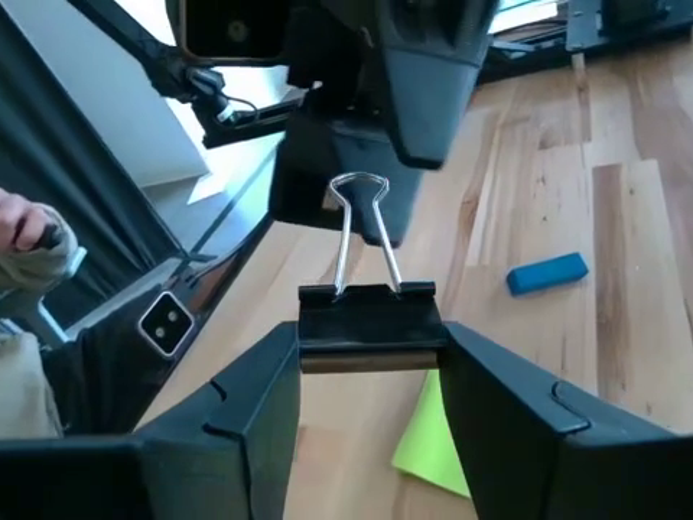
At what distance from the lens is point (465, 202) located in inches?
16.19

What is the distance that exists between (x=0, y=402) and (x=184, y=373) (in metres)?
0.475

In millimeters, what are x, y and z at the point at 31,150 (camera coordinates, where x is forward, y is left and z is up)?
(1759, 1223, 422)

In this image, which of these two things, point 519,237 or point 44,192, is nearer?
point 519,237

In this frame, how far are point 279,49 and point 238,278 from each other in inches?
12.26

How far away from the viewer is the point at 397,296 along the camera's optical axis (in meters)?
0.115

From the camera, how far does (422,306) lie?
0.112m

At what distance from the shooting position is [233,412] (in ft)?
0.209

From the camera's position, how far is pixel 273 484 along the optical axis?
0.250 feet

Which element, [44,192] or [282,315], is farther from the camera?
[44,192]

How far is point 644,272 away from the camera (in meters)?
0.291

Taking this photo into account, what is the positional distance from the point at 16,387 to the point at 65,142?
1.494 m

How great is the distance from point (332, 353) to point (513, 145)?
1.341 feet

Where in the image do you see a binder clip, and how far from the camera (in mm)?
[365, 312], 110 mm

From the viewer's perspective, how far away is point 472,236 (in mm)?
375

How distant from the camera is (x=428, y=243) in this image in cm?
38.9

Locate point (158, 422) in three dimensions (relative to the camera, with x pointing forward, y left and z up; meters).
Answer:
(0.060, 0.025, -0.021)

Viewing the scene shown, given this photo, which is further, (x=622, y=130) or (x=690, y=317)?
(x=622, y=130)
